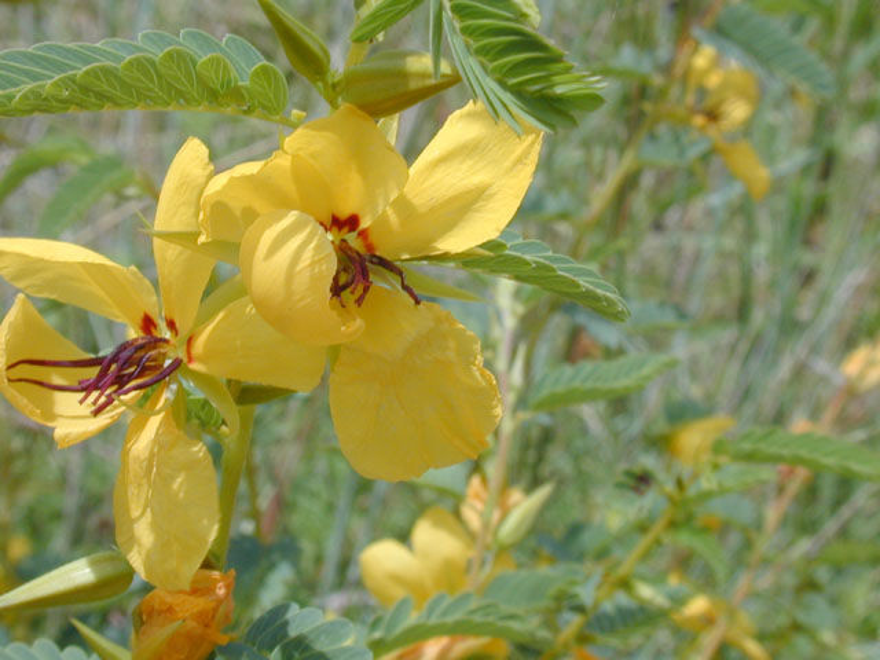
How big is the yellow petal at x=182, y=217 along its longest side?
0.7 inches

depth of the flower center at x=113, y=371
5.2 inches

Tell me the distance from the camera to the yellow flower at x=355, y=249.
5.2 inches

